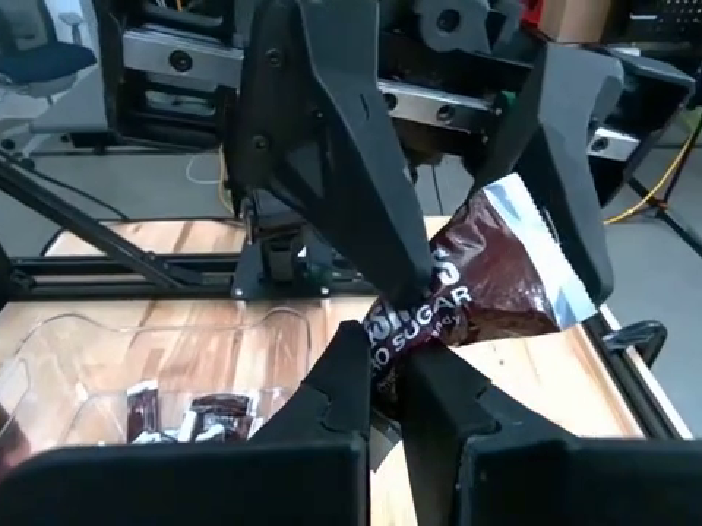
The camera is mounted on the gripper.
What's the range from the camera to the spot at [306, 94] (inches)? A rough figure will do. Close to 5 inches.
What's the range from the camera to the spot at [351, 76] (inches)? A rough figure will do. Close to 4 inches.
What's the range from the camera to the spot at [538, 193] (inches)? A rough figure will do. Close to 5 inches.
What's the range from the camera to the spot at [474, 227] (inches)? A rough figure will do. Close to 4 inches.
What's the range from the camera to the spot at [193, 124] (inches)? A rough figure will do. Close to 6 inches.
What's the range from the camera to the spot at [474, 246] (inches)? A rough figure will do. Close to 4 inches.
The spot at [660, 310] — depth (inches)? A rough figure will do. I'd estimate 71 inches.
